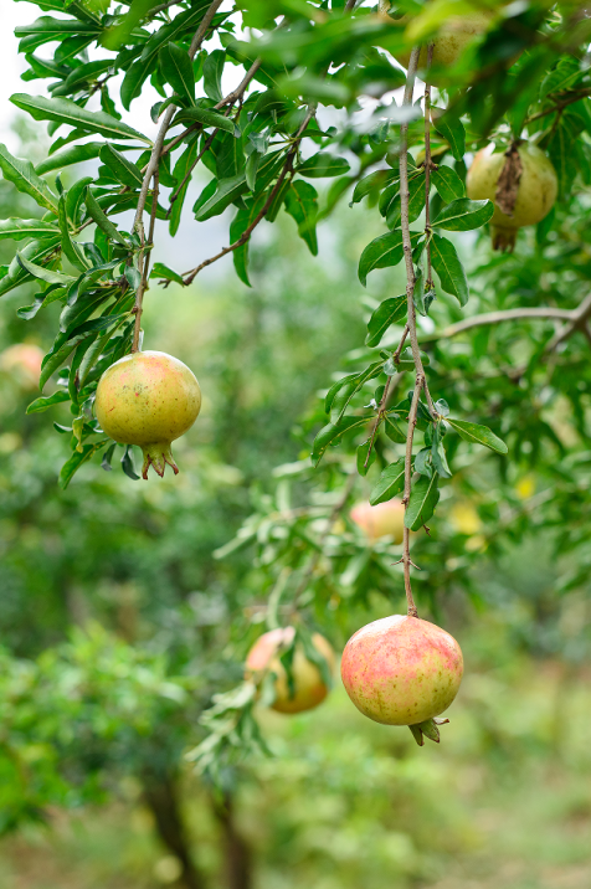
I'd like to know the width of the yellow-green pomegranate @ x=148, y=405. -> Approximately 73 millimeters.
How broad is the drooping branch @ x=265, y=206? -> Something like 5 millimeters.
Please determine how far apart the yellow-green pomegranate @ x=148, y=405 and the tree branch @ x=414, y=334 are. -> Roughly 186 millimeters.
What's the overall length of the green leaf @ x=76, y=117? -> Roughly 111 millimeters.
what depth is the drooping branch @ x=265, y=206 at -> The camera is 861 millimeters from the drooping branch @ x=265, y=206.
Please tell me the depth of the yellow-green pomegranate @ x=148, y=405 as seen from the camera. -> 713 millimeters, roughly.
